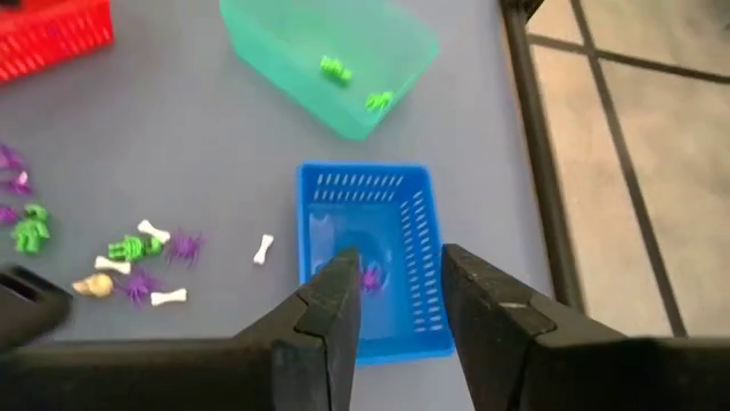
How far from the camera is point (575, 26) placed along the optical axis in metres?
1.976

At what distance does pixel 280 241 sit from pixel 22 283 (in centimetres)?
17.7

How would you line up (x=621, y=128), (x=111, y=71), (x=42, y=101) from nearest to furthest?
(x=42, y=101) < (x=111, y=71) < (x=621, y=128)

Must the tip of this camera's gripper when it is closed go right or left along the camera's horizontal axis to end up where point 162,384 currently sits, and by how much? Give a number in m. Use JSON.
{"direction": "left", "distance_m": 0.030}

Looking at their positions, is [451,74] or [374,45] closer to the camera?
[374,45]

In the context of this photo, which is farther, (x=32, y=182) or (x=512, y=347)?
(x=32, y=182)

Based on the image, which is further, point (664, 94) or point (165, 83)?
point (664, 94)

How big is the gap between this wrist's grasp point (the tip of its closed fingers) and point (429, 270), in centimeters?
20.5

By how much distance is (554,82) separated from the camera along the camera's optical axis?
1759mm

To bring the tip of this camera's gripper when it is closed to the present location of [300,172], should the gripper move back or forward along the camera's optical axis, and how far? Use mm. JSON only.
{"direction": "forward", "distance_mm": 181}

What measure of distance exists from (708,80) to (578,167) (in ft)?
4.129

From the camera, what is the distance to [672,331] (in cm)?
138.8

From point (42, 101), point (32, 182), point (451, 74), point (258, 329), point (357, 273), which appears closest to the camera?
point (258, 329)

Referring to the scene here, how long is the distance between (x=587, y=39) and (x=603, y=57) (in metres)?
0.131

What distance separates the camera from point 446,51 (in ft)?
1.513

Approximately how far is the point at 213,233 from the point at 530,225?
1.033 ft

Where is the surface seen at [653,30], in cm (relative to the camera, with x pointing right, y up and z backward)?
(168.8, 101.0, -214.9)

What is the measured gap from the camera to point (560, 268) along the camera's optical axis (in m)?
0.372

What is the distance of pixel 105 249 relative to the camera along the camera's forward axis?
287 millimetres

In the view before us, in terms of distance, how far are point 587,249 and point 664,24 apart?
1.730 meters

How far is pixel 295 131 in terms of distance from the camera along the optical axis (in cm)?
36.8

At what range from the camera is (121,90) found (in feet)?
1.111

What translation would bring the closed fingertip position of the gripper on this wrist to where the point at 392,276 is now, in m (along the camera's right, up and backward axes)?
(0.016, -0.047, -0.226)

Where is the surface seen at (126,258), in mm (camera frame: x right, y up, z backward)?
(-182, -42, -283)

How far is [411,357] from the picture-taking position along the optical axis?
0.259 m

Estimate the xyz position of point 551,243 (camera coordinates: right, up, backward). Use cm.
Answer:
(19.6, -4.2, -38.6)

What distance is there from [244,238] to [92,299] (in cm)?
11.6
